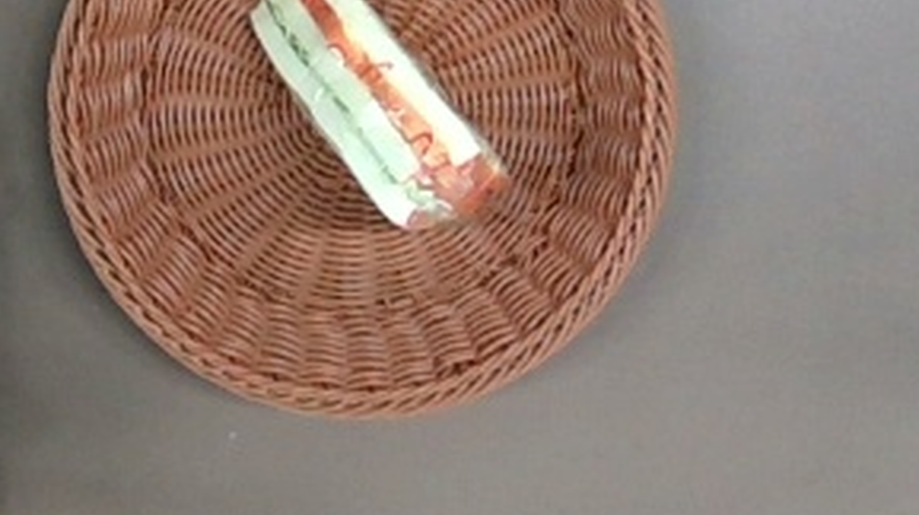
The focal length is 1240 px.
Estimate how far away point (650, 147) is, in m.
0.576
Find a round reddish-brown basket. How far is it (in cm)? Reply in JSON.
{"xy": [166, 217], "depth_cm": 62.1}
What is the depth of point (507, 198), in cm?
62.3
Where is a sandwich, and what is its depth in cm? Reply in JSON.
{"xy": [373, 87], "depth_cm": 57.0}
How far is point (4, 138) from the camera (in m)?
0.635
